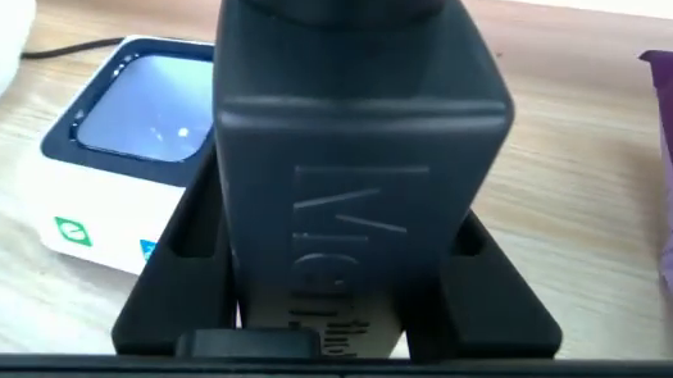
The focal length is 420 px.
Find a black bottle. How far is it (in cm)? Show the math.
Pixel: (364, 109)
Edges: (216, 137), (504, 137)
Span in pixels = 504 − 216 = 288 px
Physical span ≈ 3.7 cm
Distance = focal length × physical span ÷ span in pixels = 420 × 3.7 ÷ 288 = 5.4 cm
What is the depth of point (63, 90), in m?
0.332
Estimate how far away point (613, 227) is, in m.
0.226
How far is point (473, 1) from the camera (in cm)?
42.8
